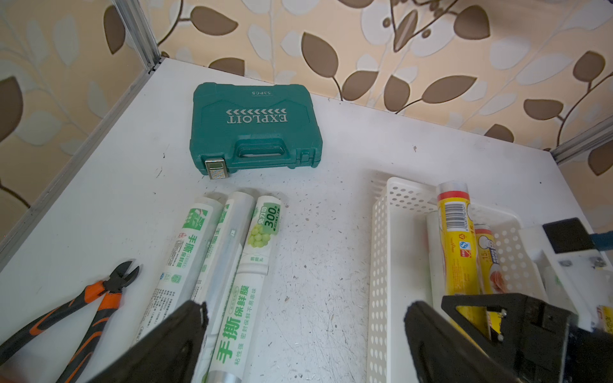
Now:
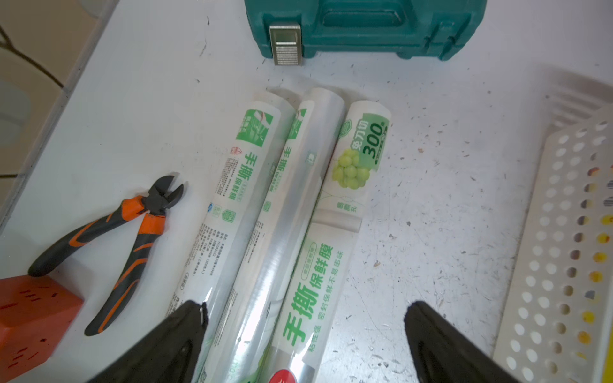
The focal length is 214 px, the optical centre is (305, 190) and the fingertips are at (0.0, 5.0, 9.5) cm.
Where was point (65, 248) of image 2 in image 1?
[23, 337]
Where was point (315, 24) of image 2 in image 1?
[233, 157]
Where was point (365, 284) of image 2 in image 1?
[280, 315]
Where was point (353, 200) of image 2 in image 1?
[260, 254]
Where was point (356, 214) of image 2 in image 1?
[263, 263]
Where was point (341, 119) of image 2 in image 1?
[252, 207]
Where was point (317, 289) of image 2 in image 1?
[239, 317]
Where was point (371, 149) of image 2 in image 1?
[270, 222]
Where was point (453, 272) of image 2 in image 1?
[337, 293]
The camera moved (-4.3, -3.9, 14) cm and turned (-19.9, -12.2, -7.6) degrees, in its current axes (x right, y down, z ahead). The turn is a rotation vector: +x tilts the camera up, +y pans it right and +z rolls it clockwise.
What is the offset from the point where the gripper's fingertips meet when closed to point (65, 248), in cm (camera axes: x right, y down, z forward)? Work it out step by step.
Same point in image 1: (23, 337)
Lens distortion: small
With the camera's turn undone = (23, 337) rotated by (19.9, 12.2, 7.6) degrees = (135, 205)
Parallax in x = 135 - 65 = 70 px
Pixels from centre = 135 - 305 = -170 px
Depth = (focal length * move right - pixels from centre * move ahead) / parallax = (214 * (-4.3) - (-170) * 14) / 70 = (-920.2 - (-2380)) / 70 = 1459.8 / 70 = 20.9 cm
Right of the camera: about -23.6 cm
Down from the camera: about 5.3 cm
Offset = (right, down, depth) - fingertips = (-23.6, 5.3, 20.9) - (0.0, 5.0, 9.5) = (-23.6, 0.3, 11.4) cm
Between the fingers? no
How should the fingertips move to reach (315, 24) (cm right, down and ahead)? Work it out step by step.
Same point in image 1: (233, 157)
Lens distortion: small, but non-square pixels can throw off triangulation
Estimated depth: about 21.7 cm
Right of the camera: about 1.0 cm
Down from the camera: about -15.9 cm
Offset = (right, down, depth) - fingertips = (1.0, -15.9, 21.7) - (0.0, 5.0, 9.5) = (1.0, -20.9, 12.2) cm
Between the fingers? no
